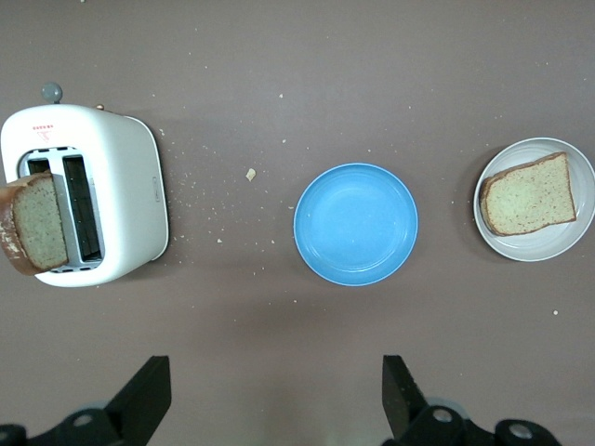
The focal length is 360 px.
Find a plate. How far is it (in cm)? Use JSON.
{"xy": [356, 213], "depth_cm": 58.8}
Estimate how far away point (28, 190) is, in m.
0.38
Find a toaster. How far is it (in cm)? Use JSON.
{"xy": [99, 153], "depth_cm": 42.0}
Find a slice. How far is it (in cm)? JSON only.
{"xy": [525, 199], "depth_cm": 57.1}
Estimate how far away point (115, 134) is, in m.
0.45
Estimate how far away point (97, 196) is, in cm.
42.5
